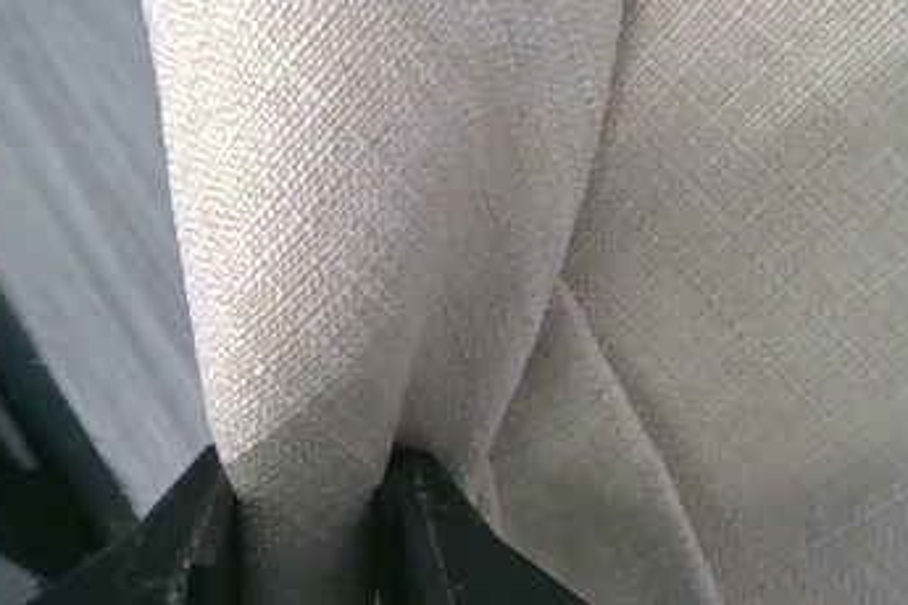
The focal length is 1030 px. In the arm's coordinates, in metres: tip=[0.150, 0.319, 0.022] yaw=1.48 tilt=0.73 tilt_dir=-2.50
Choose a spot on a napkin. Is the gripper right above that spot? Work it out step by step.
Napkin: pixel (369, 69)
Going straight down, the gripper lands at: (365, 452)
Error right in the picture: about 0.016 m
Error up in the picture: about 0.059 m
Picture right, in the arm's axes = (cos(yaw), sin(yaw)) = (cos(1.48), sin(1.48)) = (0.091, 0.996)
Picture up, in the arm's axes = (-sin(yaw), cos(yaw)) = (-0.996, 0.091)
Move = error right * picture right + error up * picture up = 0.016 * (0.091, 0.996) + 0.059 * (-0.996, 0.091) = (-0.057, 0.021) m
Target = tip + move = (0.150, 0.319) + (-0.057, 0.021) = (0.093, 0.340) m
Distance to move = sqrt((-0.057)^2 + 0.021^2) = 0.061 m
Lined up (within 0.02 m)? 0.061 >= 0.02, so no
